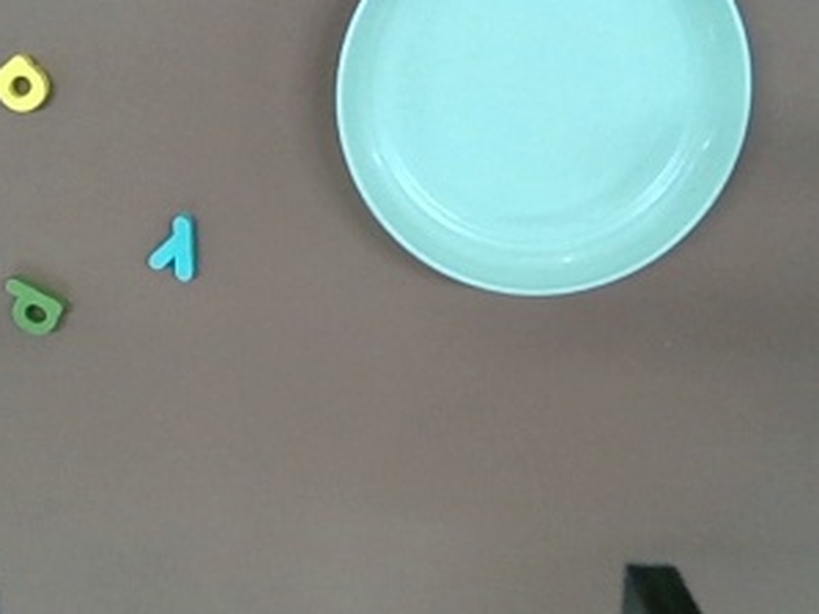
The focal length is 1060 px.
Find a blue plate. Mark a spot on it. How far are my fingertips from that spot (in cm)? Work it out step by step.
Where the fingertips would meet: pixel (320, 587), depth ≈ 16.4 cm
Blue plate: pixel (543, 58), depth ≈ 52.5 cm
Forward = object depth - fingertip depth = 52.5 - 16.4 = 36.1 cm
Right of the fingertips ≈ 8.7 cm
Down from the fingertips ≈ -13.0 cm
Distance = √(forward² + right² + down²) = √(36.1² + 8.7² + (-13.0)²) = 39.3 cm
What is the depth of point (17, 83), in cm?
53.3
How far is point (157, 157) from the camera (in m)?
0.547
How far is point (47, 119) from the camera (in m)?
0.541
